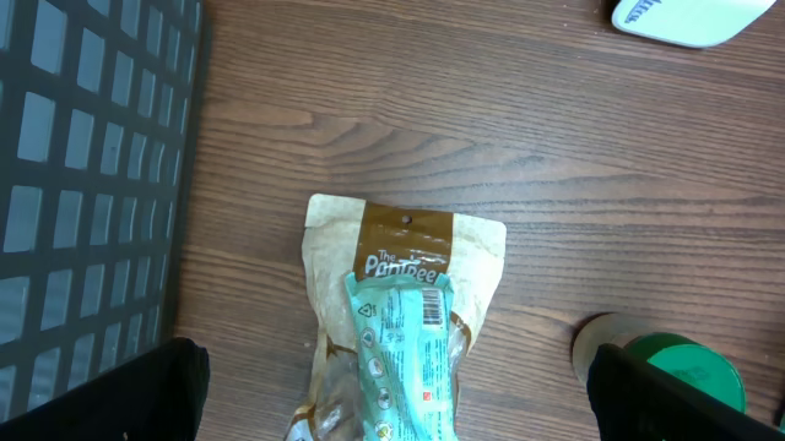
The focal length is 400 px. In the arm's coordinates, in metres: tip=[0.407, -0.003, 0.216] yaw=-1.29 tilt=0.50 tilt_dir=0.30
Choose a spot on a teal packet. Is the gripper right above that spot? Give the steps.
Teal packet: at (401, 306)
Spot straight below the gripper: (394, 280)
Offset right in the image: about 0.006 m
Offset up in the image: about -0.016 m
Image right, in the arm's axes = (cos(yaw), sin(yaw)) = (cos(-1.29), sin(-1.29)) = (0.277, -0.961)
Image up, in the arm's axes = (-sin(yaw), cos(yaw)) = (0.961, 0.277)
Move = offset right * image right + offset up * image up = 0.006 * (0.277, -0.961) + (-0.016) * (0.961, 0.277) = (-0.014, -0.010) m
Goal = tip + move = (0.407, -0.003) + (-0.014, -0.010) = (0.393, -0.013) m
Length of the move = sqrt((-0.014)^2 + (-0.010)^2) = 0.017 m
Lined up (within 0.02 m)? 0.017 < 0.02, so yes
